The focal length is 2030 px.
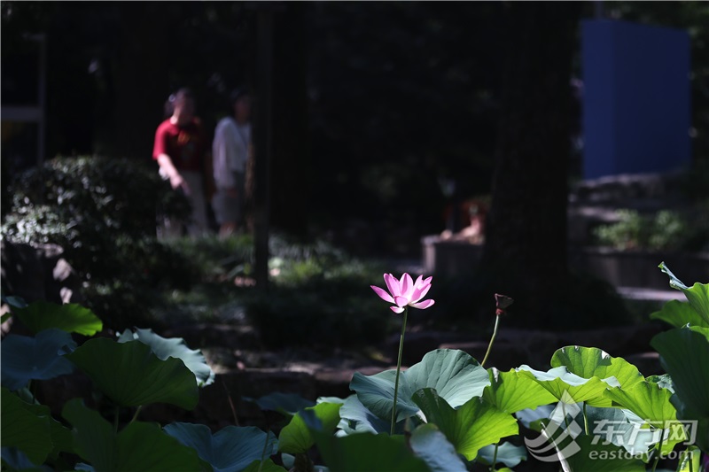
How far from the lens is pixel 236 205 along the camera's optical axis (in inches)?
839

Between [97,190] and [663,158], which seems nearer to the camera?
[97,190]

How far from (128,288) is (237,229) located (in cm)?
975

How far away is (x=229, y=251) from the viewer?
16.8 metres

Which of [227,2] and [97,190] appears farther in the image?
[227,2]

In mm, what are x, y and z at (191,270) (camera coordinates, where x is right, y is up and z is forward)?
(-1184, -252, 14789)

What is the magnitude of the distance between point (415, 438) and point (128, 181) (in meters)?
9.41

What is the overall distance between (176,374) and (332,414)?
0.31m

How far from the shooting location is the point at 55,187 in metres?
11.8

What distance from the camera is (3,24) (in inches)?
535

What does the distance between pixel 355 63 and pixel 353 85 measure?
1.91 feet

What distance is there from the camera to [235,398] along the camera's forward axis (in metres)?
8.48

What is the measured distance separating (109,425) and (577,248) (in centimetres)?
2057

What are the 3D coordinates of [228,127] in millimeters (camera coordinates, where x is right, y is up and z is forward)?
(-1262, 1089, 20297)

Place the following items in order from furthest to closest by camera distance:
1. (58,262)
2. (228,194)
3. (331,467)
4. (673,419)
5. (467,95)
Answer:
(467,95) > (228,194) > (58,262) > (673,419) > (331,467)

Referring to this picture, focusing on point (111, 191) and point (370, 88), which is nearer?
point (111, 191)

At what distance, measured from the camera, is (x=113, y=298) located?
10.4m

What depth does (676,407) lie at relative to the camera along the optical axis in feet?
10.9

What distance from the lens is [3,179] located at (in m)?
11.8

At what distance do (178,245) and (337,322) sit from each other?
4.58 metres

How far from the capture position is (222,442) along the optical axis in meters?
3.99

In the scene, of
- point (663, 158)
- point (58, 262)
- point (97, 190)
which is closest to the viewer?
point (58, 262)

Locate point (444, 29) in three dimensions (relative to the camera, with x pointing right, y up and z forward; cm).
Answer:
(186, 426, 4194)
